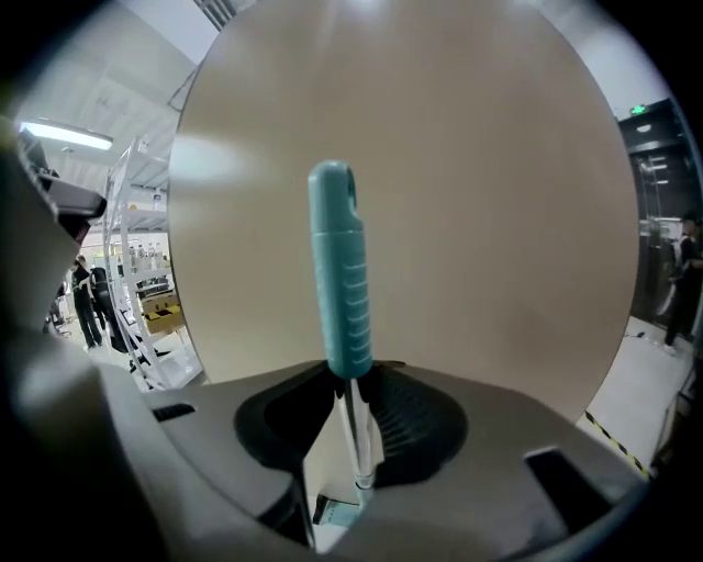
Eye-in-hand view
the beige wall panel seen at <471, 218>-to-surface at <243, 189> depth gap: 3cm
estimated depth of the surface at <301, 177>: 15cm
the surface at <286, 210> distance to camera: 15cm
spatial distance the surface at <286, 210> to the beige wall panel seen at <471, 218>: 18cm
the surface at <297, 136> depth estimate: 14cm
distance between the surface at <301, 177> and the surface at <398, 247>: 12cm
